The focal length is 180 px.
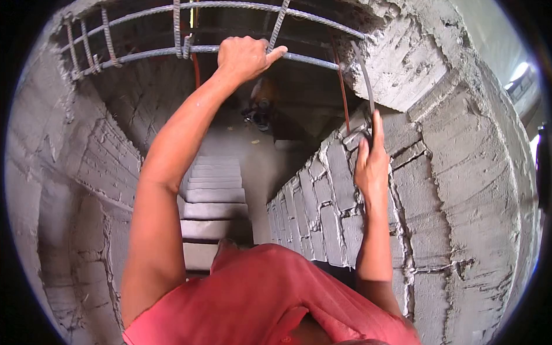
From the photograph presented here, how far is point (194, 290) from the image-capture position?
0.530 ft

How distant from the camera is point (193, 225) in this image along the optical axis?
52.71 inches

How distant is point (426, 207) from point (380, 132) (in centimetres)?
37.7

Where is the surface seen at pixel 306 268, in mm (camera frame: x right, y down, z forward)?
(63, 201, 332)

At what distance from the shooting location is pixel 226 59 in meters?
0.277

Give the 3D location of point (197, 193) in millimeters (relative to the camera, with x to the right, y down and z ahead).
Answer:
(-893, 248, 1897)

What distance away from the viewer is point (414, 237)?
1.525 ft

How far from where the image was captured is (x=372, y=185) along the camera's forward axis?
308 mm

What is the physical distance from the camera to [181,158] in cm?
25.8

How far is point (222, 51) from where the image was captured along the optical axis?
0.901ft

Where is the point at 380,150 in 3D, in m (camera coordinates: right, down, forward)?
(0.201, -0.041, 0.299)

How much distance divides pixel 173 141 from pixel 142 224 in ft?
0.436

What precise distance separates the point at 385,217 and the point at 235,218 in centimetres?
148.2

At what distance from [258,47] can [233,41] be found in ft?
0.166

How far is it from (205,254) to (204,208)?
59.6 centimetres

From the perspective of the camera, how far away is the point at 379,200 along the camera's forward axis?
310 millimetres

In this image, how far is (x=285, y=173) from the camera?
10.830 feet
